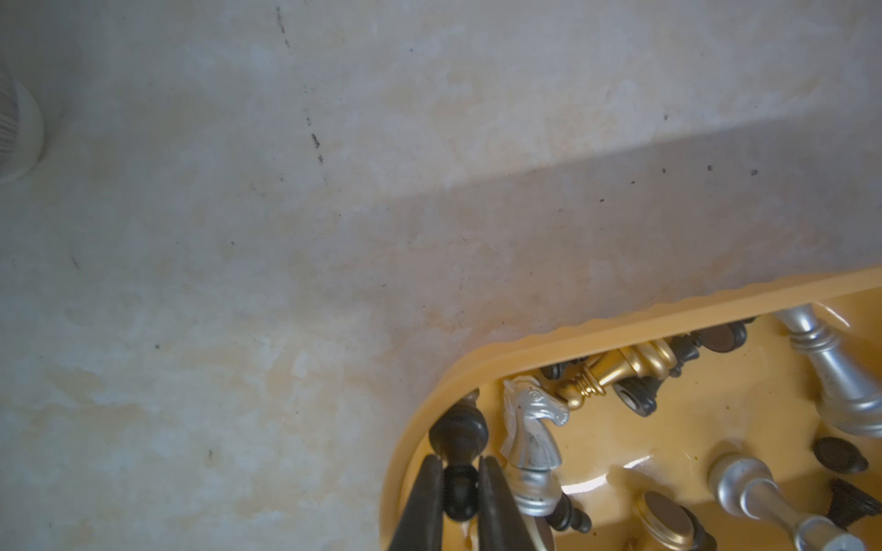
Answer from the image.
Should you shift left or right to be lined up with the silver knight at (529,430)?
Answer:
right
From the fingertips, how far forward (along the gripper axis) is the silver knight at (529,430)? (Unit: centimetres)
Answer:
approx. 3.4 centimetres
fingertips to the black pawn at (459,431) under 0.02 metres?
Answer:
yes
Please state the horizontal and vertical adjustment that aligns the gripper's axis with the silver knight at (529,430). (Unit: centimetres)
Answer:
right by 3.6 centimetres and down by 2.8 centimetres
